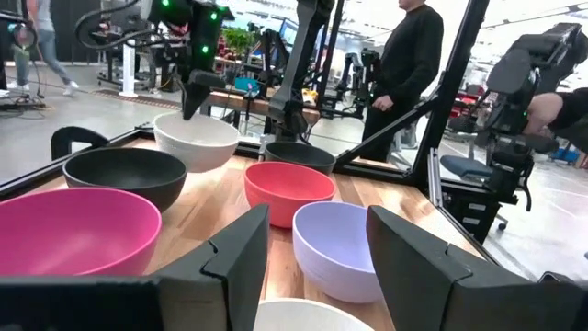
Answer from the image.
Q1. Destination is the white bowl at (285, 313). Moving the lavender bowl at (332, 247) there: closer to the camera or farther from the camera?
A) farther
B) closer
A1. B)

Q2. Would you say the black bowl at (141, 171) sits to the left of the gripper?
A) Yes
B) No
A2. A)

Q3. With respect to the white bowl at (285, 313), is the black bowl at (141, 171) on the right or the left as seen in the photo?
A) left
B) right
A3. A)

